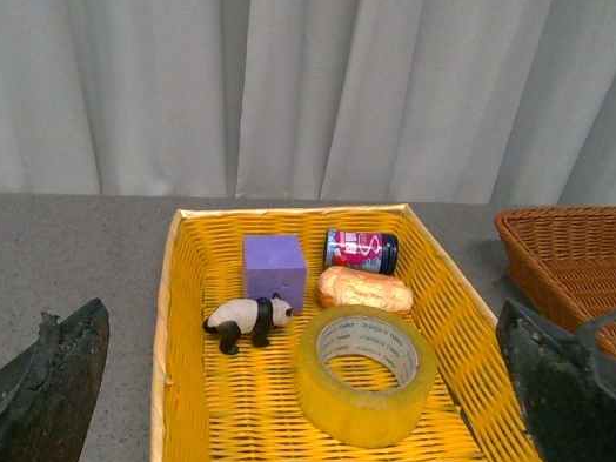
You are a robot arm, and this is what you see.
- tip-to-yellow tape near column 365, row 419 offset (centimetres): right 7.1, down 22.8, forward 15.0
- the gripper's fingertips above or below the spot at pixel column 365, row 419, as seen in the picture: above
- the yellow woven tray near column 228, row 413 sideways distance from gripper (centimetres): left 3.2
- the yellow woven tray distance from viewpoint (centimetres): 38.6
